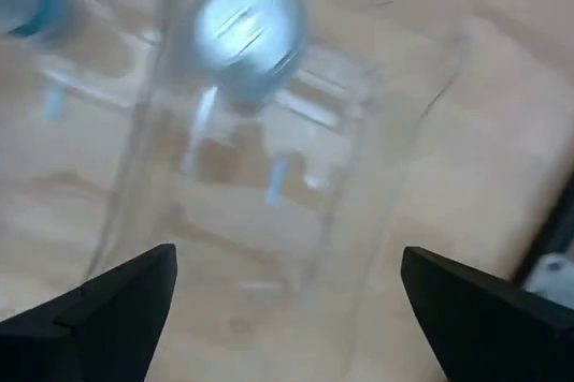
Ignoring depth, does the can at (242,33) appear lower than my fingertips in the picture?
No.
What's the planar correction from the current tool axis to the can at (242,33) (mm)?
You'd move 18 mm left and 70 mm up.
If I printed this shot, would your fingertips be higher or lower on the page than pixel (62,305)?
The fingertips are higher in the shot.
